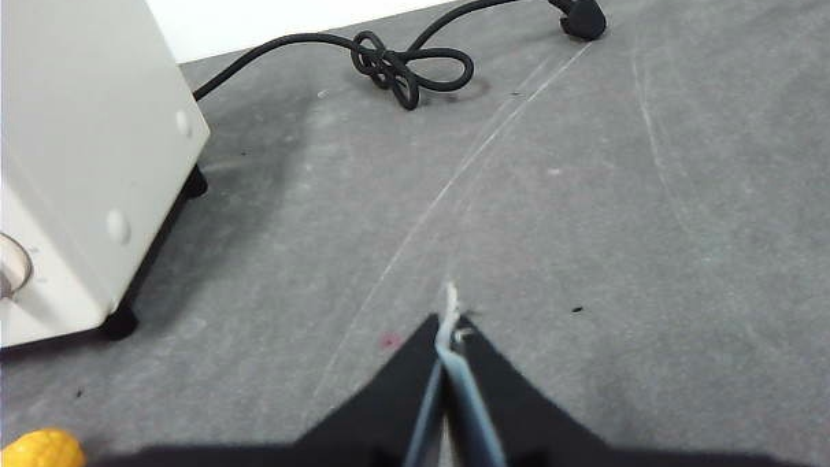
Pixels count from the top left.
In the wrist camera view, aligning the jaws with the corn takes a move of 6.3 inches left and 4.3 inches down.
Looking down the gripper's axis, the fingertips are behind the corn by 3.0 inches.
